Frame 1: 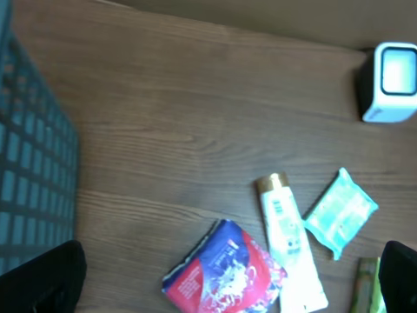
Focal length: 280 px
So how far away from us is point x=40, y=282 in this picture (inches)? ~3.0 inches
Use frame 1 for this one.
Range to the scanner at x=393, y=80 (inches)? ~18.4 inches
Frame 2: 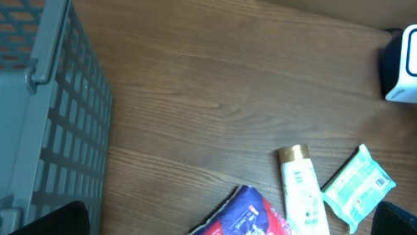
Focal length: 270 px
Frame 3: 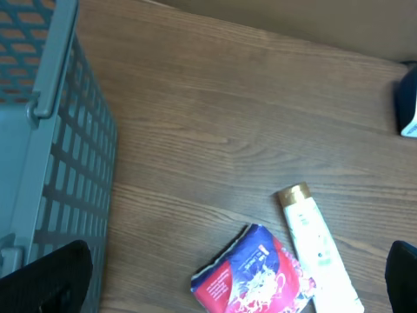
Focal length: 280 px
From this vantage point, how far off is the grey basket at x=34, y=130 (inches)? ~8.7 inches
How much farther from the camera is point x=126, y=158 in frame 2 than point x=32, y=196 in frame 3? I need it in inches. 10.5 inches
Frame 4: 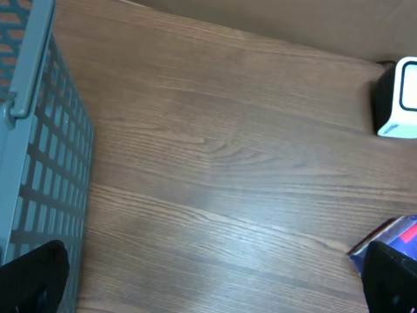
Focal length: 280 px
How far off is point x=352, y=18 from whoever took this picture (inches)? ~19.9 inches
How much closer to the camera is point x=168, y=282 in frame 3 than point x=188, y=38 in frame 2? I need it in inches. 4.6 inches
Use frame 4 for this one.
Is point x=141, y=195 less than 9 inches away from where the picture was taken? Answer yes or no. No
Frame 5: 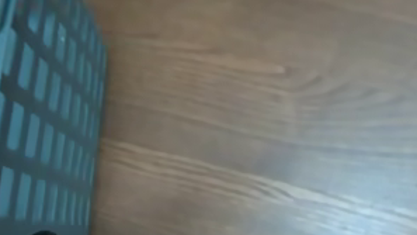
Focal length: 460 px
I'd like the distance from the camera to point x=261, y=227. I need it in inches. ~17.9 inches
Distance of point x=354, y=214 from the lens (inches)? ~17.5 inches
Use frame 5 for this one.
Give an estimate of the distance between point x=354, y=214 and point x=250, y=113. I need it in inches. ~5.9 inches
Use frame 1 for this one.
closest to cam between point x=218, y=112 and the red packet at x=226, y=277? The red packet at x=226, y=277
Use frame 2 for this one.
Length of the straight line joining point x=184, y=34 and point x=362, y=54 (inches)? ~14.6 inches
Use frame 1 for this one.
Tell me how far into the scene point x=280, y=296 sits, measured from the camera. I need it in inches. ~15.9 inches
